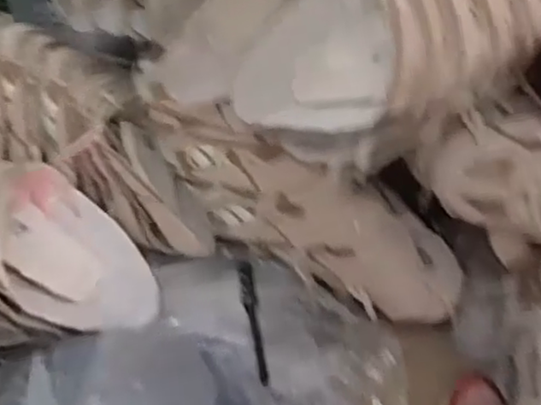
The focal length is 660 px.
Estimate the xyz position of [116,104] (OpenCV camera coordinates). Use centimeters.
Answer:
(-19.4, -12.5, 81.7)

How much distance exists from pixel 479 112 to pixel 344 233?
209 millimetres

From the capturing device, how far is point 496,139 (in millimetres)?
636

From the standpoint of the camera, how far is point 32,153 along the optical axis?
80.8 cm

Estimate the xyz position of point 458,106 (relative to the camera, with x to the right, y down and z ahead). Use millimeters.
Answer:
(187, -97, 653)

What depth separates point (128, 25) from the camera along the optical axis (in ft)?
2.654

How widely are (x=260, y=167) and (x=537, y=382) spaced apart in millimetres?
411

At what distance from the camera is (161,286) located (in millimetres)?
790

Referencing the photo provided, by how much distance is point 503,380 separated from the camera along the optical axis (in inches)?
33.01

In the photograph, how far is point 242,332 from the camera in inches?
29.81

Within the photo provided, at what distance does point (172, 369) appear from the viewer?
26.86 inches

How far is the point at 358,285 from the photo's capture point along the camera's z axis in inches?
32.16

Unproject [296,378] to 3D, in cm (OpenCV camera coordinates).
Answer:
(2.7, 18.9, 75.4)

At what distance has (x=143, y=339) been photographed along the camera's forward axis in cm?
69.4

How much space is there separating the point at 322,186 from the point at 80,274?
28.9cm
